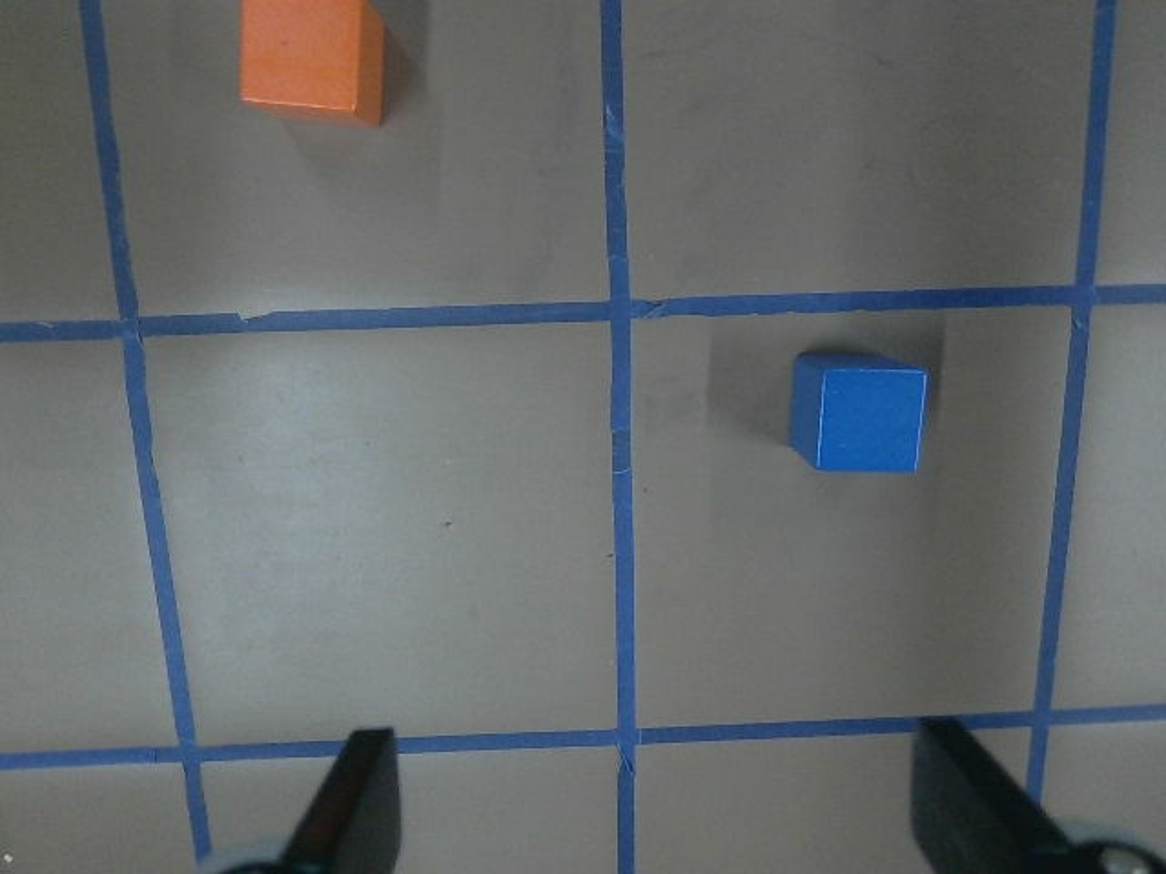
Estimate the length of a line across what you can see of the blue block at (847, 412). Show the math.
Actual size ≈ 6.2 cm
Opposite edges: (792, 411), (923, 415)
Apparent size = √((923 − 792)² + (415 − 411)²) = 131 px
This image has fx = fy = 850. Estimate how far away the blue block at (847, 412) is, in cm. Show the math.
Distance = focal length × actual size ÷ apparent size = 850 × 6.2 ÷ 131 = 40.2 cm
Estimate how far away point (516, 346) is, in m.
0.429
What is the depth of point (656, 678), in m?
0.470
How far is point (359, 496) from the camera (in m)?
0.444
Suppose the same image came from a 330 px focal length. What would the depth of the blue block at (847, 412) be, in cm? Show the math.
Distance = focal length × actual size ÷ apparent size = 330 × 6.2 ÷ 131 = 15.6 cm
